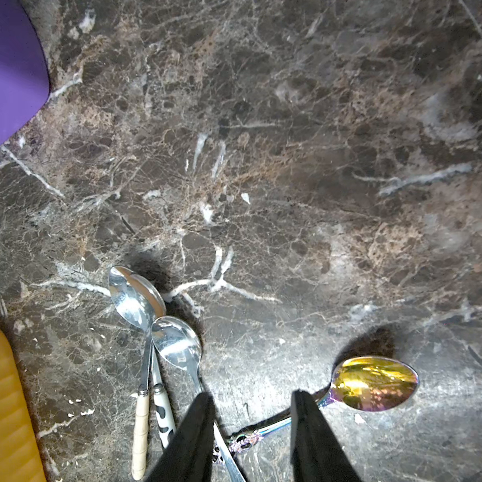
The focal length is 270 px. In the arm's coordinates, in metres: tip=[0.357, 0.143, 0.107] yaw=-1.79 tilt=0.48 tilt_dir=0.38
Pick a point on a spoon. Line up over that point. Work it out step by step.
Spoon: at (174, 337)
Going straight down, the gripper lands at: (289, 316)
Gap right in the picture: about -0.082 m
Gap up in the picture: about -0.019 m
Picture right, in the arm's axes = (cos(yaw), sin(yaw)) = (cos(-1.79), sin(-1.79)) = (-0.217, -0.976)
Picture up, in the arm's axes = (-sin(yaw), cos(yaw)) = (0.976, -0.217)
Move = gap right * picture right + gap up * picture up = -0.082 * (-0.217, -0.976) + (-0.019) * (0.976, -0.217) = (-0.001, 0.084) m
New position = tip + move = (0.357, 0.143) + (-0.001, 0.084) = (0.356, 0.227) m
Distance to move = sqrt((-0.001)^2 + 0.084^2) = 0.084 m
Already lined up (within 0.02 m)? 0.084 >= 0.02, so no
